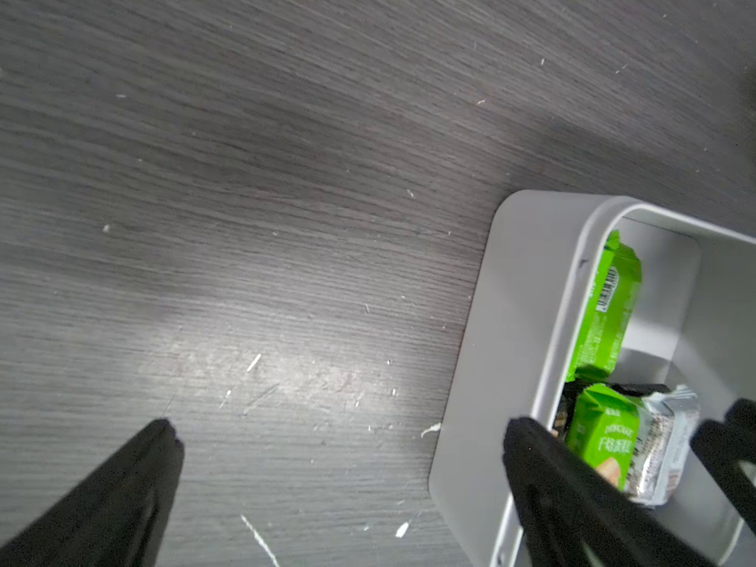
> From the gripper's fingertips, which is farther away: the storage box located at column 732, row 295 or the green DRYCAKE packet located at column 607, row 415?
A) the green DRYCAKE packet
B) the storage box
B
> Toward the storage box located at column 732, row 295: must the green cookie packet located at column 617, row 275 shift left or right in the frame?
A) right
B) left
A
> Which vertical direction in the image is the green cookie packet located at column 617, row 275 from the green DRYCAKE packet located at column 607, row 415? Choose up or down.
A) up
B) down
A
